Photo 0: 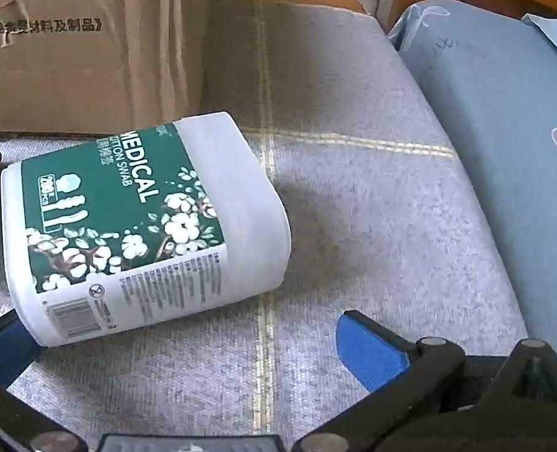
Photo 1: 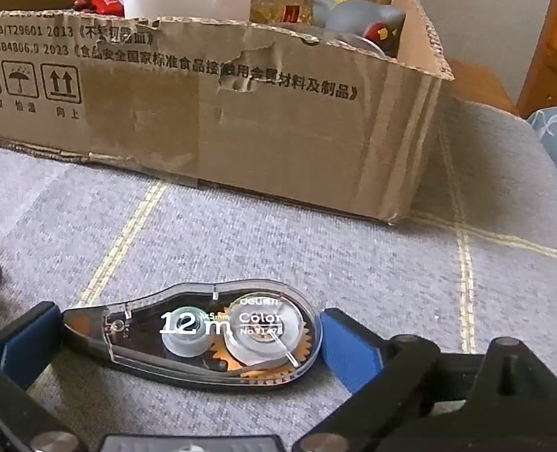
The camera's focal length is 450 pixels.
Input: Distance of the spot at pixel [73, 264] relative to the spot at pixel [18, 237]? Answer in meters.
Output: 0.031 m.
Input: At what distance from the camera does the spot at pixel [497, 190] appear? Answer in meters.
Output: 0.252 m.
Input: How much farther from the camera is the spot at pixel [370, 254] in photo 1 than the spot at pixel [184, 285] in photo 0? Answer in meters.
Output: 0.070 m.
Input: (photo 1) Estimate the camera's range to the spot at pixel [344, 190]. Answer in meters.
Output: 0.197 m.
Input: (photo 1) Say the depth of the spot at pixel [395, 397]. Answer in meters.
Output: 0.073 m.
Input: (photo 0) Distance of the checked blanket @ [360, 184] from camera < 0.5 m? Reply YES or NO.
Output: YES.
